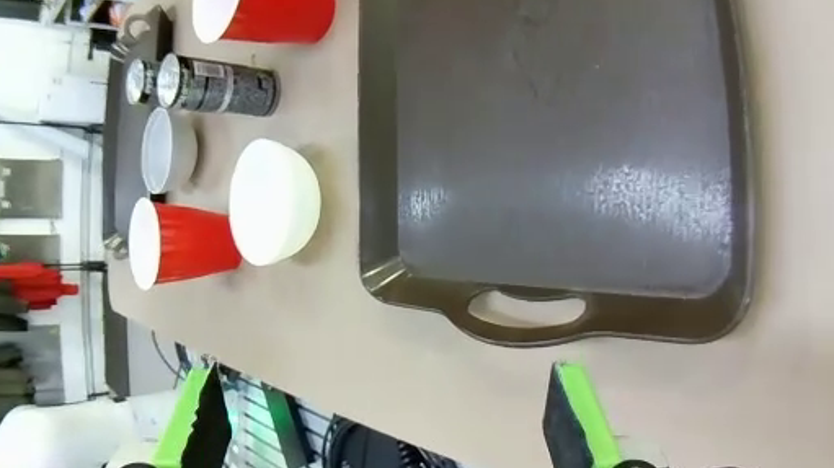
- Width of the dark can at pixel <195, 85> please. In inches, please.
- That'd be about 1.8 in.
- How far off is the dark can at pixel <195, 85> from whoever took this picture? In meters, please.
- The dark can at pixel <195, 85> sits about 0.533 m away.
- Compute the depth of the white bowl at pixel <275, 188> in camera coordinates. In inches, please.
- Around 20.4 in.
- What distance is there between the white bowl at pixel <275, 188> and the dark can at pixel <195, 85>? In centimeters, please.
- Roughly 12.9 cm.
